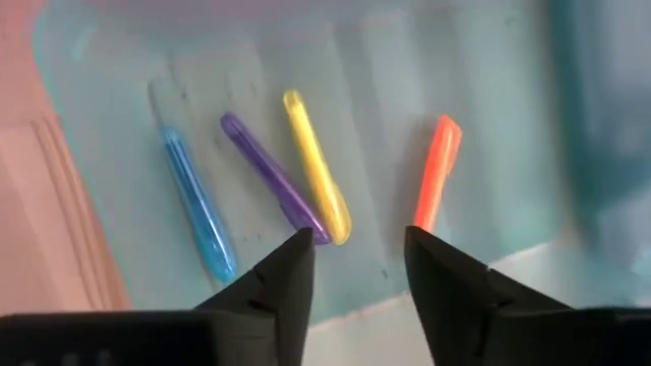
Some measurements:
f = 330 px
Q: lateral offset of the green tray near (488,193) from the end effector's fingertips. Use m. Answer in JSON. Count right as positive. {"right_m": 0.089}
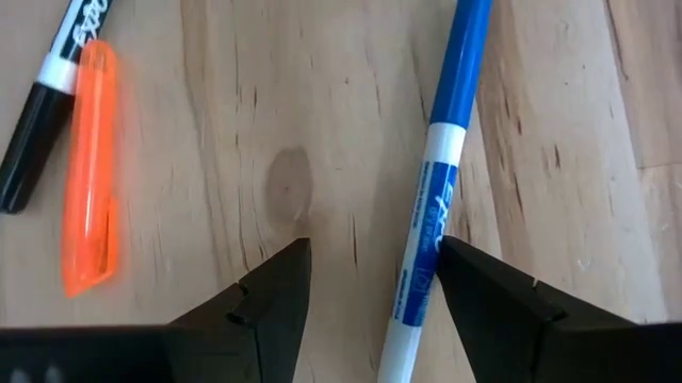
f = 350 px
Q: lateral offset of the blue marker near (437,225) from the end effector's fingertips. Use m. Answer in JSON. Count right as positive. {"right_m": 0.011}
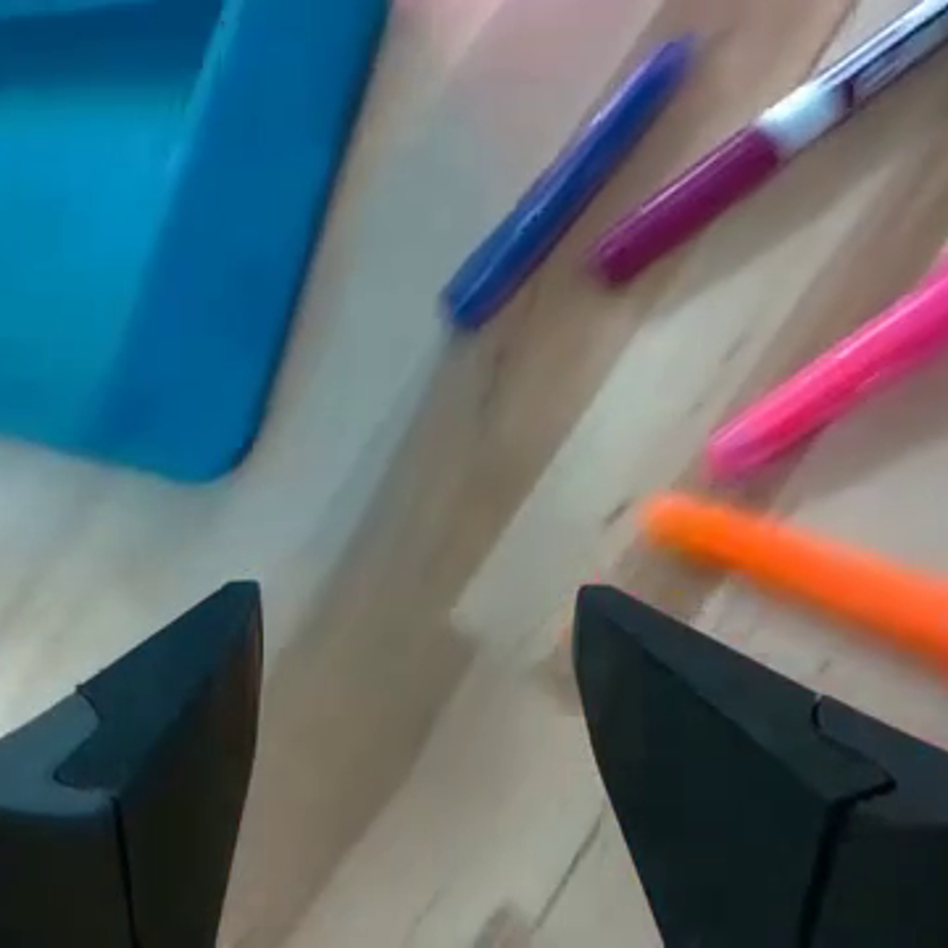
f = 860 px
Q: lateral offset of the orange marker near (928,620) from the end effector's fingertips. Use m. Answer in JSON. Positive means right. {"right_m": 0.092}
